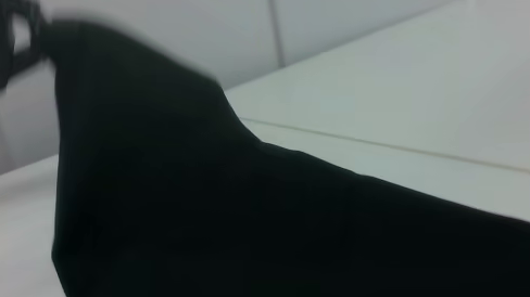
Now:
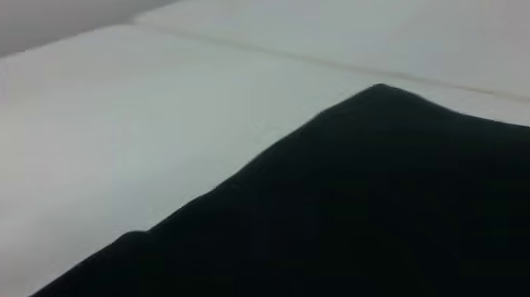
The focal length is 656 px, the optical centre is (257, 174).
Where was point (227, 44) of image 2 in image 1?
[283, 128]
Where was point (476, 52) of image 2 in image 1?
[523, 132]
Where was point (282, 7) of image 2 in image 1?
[334, 89]
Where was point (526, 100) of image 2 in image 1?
out of view
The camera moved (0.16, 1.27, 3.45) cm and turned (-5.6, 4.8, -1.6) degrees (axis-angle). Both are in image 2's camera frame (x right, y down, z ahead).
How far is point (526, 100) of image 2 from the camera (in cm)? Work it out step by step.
Match in image 1: out of view, so can't triangulate
Depth by eye ≈ 43.5 cm
